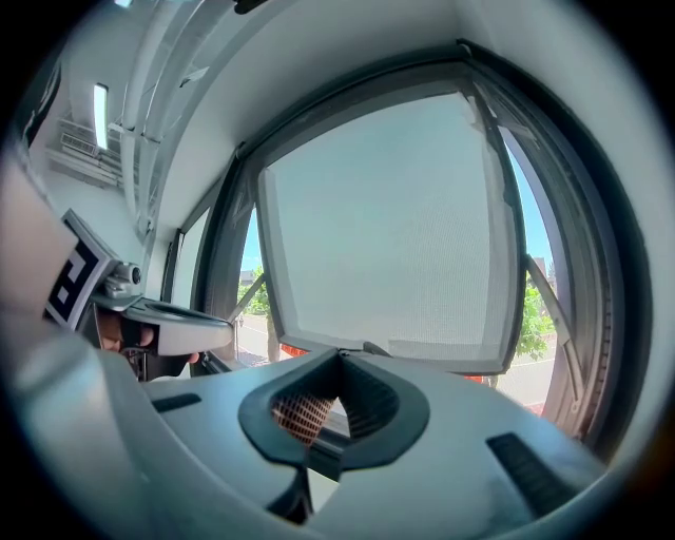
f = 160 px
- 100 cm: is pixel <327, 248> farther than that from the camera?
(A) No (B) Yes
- (A)
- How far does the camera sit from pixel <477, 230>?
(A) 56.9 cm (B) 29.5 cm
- (B)
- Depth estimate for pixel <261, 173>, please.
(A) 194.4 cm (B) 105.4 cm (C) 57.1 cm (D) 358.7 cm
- (C)
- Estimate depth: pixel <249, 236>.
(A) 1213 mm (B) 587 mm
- (B)
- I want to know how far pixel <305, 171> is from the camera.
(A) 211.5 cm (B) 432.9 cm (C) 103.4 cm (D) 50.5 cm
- (D)
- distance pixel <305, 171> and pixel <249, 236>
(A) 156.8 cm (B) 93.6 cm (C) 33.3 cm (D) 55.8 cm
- (C)
